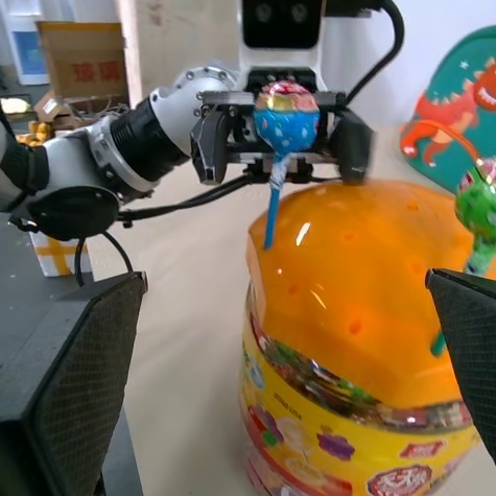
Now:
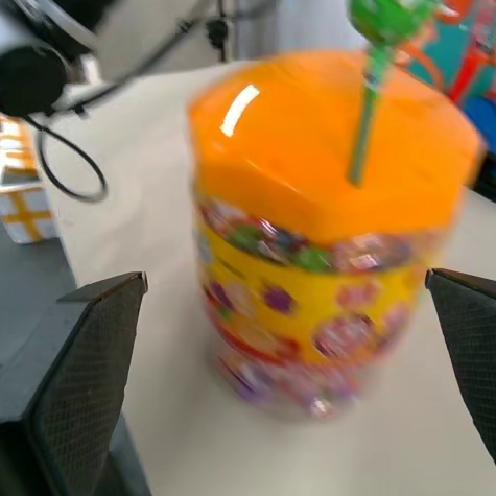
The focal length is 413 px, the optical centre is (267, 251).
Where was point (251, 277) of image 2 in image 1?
[308, 420]
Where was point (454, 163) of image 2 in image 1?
out of view
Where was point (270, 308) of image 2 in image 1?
[327, 451]
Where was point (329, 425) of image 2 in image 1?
out of view
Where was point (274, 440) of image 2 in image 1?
out of view
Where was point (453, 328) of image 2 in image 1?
on the gripper
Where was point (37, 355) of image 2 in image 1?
on the gripper
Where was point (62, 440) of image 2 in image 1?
on the gripper
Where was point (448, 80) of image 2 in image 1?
hidden
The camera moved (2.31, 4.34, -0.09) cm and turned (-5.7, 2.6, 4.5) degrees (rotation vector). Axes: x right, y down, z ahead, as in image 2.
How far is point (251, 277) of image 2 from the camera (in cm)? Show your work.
In image 1: (308, 420)
Lens distortion: small
Without the rotation = (308, 420) rotated by (5.7, -2.6, -4.5) degrees = (299, 370)
Disparity in y = 370 − 277 = 93 px
Pixels from centre = 370 − 251 = 119 px
Depth = (focal length × move down − pixels from centre × move ahead) ÷ disparity = (413 × 4.34 − 119 × (-0.09)) ÷ 93 = (1792.42 − (-10.71)) ÷ 93 = 1803.13 ÷ 93 = 19.4 cm
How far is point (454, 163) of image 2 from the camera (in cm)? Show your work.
In image 1: out of view, so can't triangulate
Estimated depth ≈ 17.3 cm
